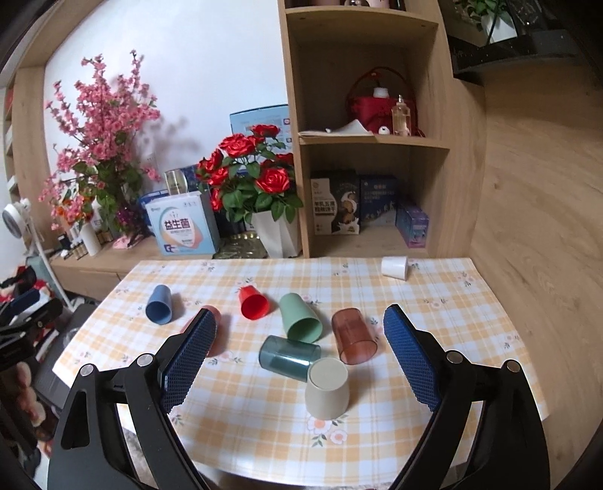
Prompt: Which sits in front relative to the camera, pixel (322, 68) or pixel (273, 400)?
Response: pixel (273, 400)

Prompt: Estimate the true distance between pixel (204, 391) and pixel (453, 113).
Response: about 841 millimeters

Prompt: How far is it from pixel (470, 115) over to pixel (273, 400)?
Response: about 789 millimeters

Prompt: How far back from the lens is pixel (204, 391)?
Response: about 341 millimeters

Prompt: Give me the depth of pixel (400, 220).
Response: about 815 millimeters

